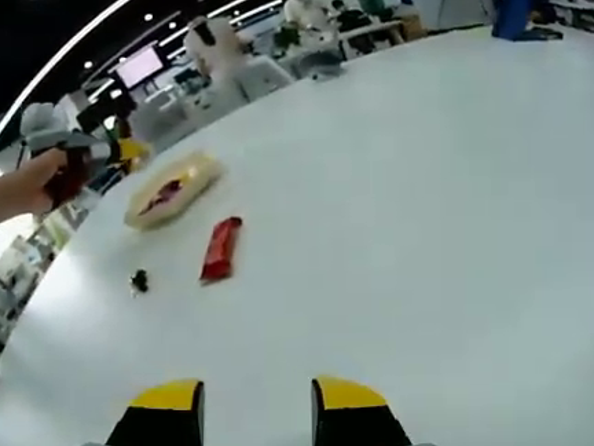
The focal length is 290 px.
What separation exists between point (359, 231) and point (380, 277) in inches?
2.65

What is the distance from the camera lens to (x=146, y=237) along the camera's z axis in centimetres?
53.0

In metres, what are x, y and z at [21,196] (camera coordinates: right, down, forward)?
(-0.336, -0.043, 0.238)

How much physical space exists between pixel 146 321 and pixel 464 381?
12.60 inches

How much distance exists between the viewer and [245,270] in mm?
303

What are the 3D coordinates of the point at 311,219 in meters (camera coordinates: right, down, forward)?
(0.017, -0.004, 0.335)

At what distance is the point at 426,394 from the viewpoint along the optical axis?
5.24 inches

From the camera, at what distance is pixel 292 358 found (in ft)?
0.626

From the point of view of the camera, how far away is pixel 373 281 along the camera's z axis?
8.76 inches

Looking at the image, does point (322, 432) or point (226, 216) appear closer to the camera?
point (322, 432)

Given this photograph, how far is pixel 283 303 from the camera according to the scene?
9.47 inches

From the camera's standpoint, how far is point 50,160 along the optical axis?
258 millimetres

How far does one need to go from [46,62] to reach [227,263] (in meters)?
4.962

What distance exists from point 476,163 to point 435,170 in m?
0.054

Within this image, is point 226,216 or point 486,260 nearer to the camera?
point 486,260

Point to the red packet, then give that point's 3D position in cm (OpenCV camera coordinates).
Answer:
[222, 248], at (-8.7, 3.0, 33.2)

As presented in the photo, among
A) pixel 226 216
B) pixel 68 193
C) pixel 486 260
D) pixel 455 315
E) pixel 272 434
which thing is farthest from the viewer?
pixel 226 216

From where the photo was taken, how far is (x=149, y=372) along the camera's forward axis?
0.223 metres
